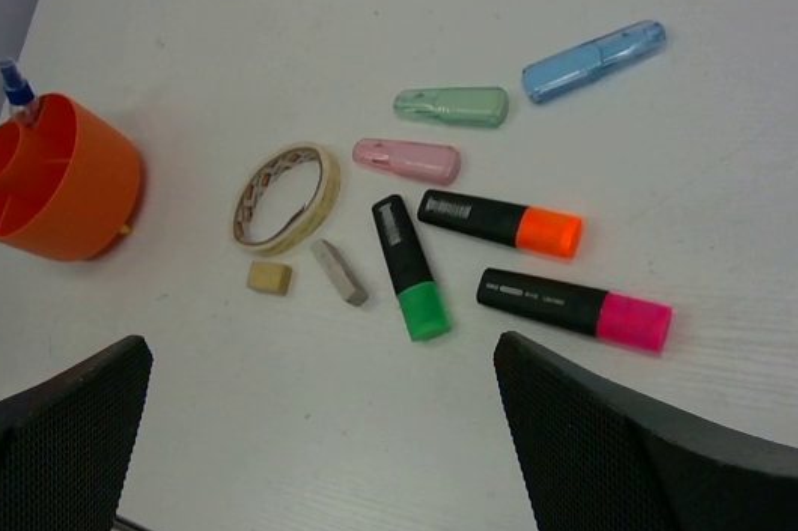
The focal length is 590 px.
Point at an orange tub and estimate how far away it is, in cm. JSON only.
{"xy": [56, 181], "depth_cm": 52.9}
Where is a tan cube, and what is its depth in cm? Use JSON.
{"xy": [267, 277], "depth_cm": 45.8}
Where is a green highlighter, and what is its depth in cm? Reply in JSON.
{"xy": [447, 106], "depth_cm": 41.5}
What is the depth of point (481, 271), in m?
0.38
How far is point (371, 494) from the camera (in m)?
0.38
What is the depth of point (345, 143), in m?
0.47
